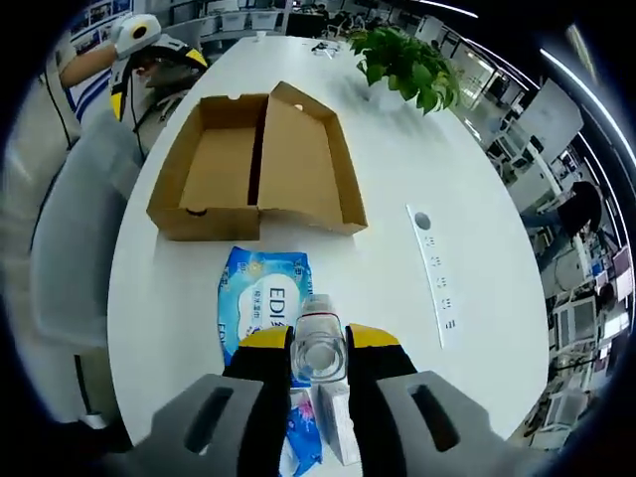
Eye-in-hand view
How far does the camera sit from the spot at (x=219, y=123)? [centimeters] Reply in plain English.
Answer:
38.8 cm or so.
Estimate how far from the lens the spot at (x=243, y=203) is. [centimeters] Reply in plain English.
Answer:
Depth: 32.9 cm.
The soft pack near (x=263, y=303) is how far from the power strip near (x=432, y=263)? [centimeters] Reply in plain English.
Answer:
Close to 30.2 cm.
